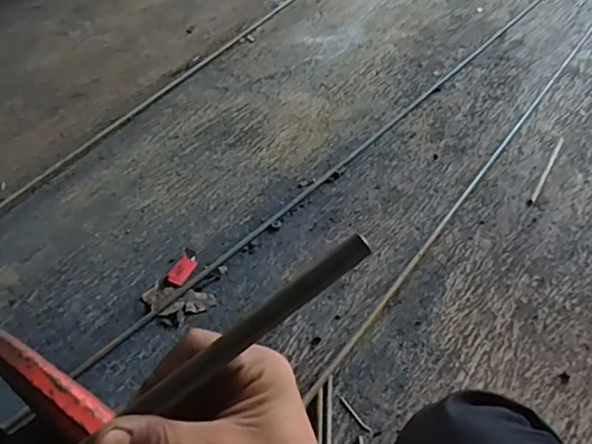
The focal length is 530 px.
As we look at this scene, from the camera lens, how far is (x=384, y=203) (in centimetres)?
114.3

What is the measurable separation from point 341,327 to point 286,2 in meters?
1.344

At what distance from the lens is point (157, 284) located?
1059mm

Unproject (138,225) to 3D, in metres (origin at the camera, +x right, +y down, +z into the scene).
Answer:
(-0.355, 0.009, 1.183)

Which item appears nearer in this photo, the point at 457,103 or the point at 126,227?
the point at 126,227

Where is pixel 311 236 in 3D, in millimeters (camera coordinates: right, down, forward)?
(32, 31, 1100)

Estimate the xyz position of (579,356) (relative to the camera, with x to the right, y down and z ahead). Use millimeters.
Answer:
(468, 222, 869)

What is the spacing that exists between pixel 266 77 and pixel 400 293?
0.851 meters

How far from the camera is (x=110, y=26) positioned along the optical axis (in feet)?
6.243

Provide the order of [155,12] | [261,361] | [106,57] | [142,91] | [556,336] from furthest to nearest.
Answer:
[155,12], [106,57], [142,91], [556,336], [261,361]

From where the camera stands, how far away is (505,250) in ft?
3.351

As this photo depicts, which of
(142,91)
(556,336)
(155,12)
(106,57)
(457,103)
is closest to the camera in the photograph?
(556,336)

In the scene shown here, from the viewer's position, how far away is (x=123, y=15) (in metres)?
1.949

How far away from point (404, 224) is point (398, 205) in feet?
0.181

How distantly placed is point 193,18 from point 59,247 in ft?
3.457

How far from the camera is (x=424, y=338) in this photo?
915 mm

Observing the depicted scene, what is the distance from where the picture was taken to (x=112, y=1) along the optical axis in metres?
2.037

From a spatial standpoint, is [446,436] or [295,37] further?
[295,37]

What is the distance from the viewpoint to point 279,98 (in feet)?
4.789

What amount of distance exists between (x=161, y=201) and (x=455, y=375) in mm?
745

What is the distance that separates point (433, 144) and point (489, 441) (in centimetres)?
96.8

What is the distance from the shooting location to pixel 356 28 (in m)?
1.681

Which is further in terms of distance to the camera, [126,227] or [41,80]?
[41,80]
